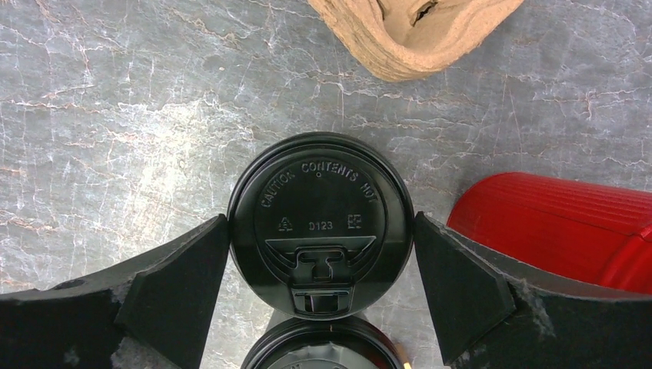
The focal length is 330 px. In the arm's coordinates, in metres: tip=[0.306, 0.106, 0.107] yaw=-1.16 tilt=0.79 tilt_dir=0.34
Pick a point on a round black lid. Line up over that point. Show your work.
Round black lid: at (320, 207)
Where the gripper would land: (320, 222)
Gap right in the picture ≈ -0.001 m
Gap up in the picture ≈ 0.008 m
Picture right, in the arm's axes = (cos(yaw), sin(yaw)) = (cos(-1.16), sin(-1.16)) = (0.399, -0.917)
Picture up, in the arm's axes = (-sin(yaw), cos(yaw)) = (0.917, 0.399)
Move = gap right × picture right + gap up × picture up = -0.001 × (0.399, -0.917) + 0.008 × (0.917, 0.399) = (0.007, 0.004) m
New position = tip + move = (0.306, 0.106) + (0.007, 0.004) = (0.313, 0.110) m
Length of the move = √(0.007² + 0.004²) = 0.008 m
Lined up to begin with (within 0.02 m)? 0.008 < 0.02, so yes
